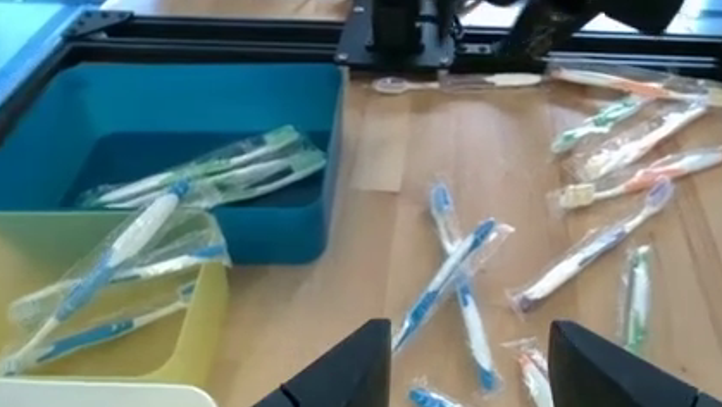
* **sideways move to the yellow bin at <85, 311>:** 9.4 inches to the left
* **axial distance tip to the yellow bin at <85, 311>:** 9.6 inches
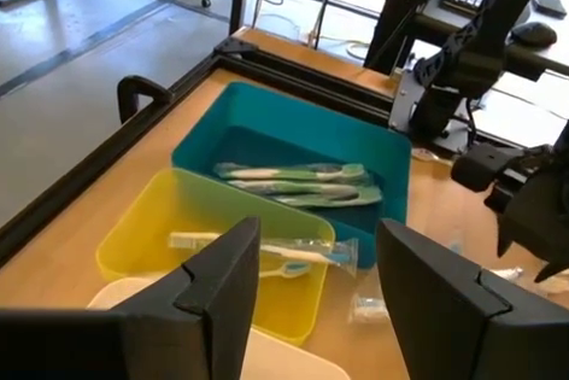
* **sideways move to the yellow bin at <157, 214>:** 5.4 inches to the left
* **axial distance tip to the yellow bin at <157, 214>:** 10.3 inches
